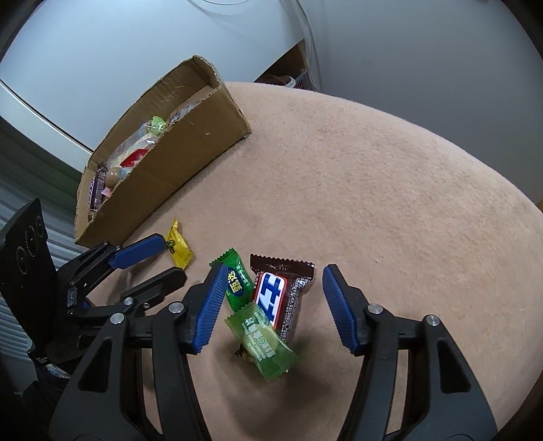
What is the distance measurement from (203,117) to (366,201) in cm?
14.5

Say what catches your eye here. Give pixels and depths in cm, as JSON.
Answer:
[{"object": "pale green packet", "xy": [263, 341], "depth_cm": 10.5}, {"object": "chocolate bar", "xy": [277, 293], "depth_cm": 11.9}, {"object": "dark green candy", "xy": [236, 283], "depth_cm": 14.4}]

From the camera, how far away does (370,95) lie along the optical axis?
55.0cm

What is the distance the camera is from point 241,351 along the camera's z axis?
11.2 centimetres

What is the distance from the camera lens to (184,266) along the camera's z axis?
168mm

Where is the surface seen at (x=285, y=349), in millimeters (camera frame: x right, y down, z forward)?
(7, 76, 101)

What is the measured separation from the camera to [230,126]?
7.04 inches

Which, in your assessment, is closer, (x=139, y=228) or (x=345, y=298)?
(x=345, y=298)

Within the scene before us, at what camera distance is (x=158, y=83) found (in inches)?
9.08

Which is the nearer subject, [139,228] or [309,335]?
[309,335]

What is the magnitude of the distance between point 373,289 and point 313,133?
0.435 ft

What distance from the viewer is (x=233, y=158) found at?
0.634ft

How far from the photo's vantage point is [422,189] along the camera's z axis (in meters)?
0.12

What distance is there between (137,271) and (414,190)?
0.892ft

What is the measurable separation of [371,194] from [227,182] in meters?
0.12

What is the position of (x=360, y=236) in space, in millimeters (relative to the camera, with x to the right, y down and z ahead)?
(58, 14, 130)

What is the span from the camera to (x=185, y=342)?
2.38 inches

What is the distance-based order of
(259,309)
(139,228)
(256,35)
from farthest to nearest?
(256,35)
(139,228)
(259,309)
